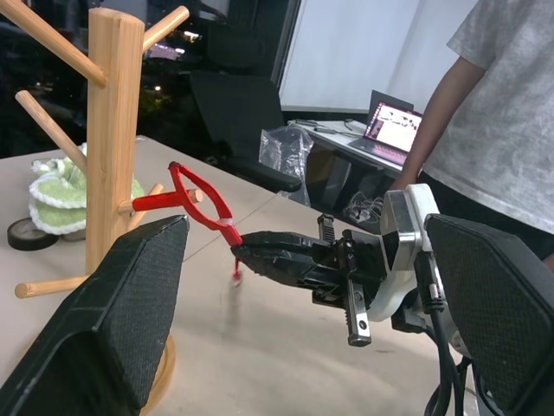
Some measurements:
the depth at the person at (494, 94)? (Unit: mm) A rough figure will do. Write numbers in words. seven hundred fifty-two millimetres
Distance of the spot at pixel (364, 243) relative to the spot at pixel (461, 35)? (Unit: mm) A rough figure will do. Write numbers in words. eight hundred millimetres
Could you estimate how far the spot at pixel (461, 35) is from the camera? (Unit: mm) A rough figure will do. Write numbers in words. seven hundred ninety-eight millimetres
How far is it from the spot at pixel (69, 189) over to the person at (494, 94)? (Unit: mm) A rough figure will do. Write numbers in words. eight hundred forty-six millimetres
How far off is the spot at pixel (69, 189) from whoever took this picture? (Unit: mm) A rough figure will do. Write numbers in words. four hundred twenty-nine millimetres
In this picture, how far from the camera is the spot at pixel (537, 262)? (Unit: mm) A rough figure will do. Write numbers in words. sixty-eight millimetres
What depth would a depth sensor at the camera report for the spot at pixel (395, 232)? (Unit: mm) A rough figure will do. Write numbers in words. two hundred eleven millimetres
